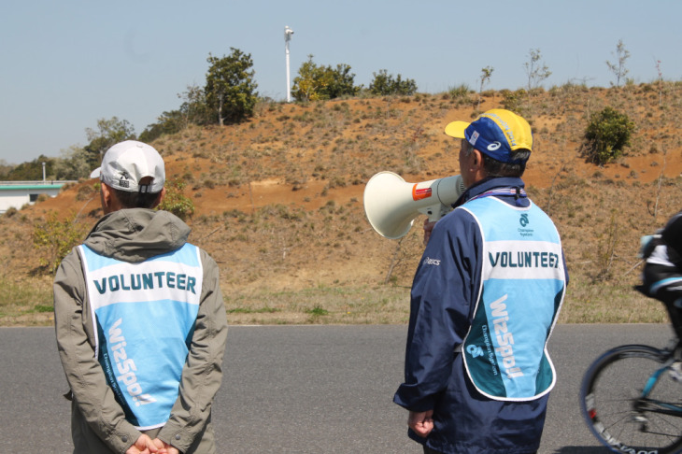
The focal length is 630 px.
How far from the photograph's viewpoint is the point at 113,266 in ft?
7.13

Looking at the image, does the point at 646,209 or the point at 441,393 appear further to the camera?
the point at 646,209

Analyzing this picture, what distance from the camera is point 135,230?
2.20m

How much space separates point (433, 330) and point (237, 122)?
28849mm

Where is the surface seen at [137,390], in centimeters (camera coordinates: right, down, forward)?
(-70, 56, 218)

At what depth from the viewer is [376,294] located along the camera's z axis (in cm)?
1230

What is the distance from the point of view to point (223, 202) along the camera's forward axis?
23375mm

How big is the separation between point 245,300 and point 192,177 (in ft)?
46.7

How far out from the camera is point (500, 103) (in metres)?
28.8

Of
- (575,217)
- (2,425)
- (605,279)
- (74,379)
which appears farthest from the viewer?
(575,217)

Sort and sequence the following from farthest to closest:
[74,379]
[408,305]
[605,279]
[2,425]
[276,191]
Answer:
[276,191]
[605,279]
[408,305]
[2,425]
[74,379]

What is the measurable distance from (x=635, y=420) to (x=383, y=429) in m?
1.73

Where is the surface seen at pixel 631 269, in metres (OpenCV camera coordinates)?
(6.83, 1.00, 14.93)

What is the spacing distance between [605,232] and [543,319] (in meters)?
17.5

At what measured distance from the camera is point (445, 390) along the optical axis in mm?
2201

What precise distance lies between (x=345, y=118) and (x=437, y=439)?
91.7ft

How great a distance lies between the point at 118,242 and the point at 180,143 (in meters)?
27.5

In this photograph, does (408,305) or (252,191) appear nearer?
(408,305)

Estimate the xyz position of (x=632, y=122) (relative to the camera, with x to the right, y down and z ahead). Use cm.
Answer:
(1060, -379, 2308)

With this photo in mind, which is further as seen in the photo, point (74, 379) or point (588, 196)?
point (588, 196)

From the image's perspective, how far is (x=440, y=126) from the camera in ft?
89.6

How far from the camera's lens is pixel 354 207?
70.6 ft

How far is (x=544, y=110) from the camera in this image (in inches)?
1087
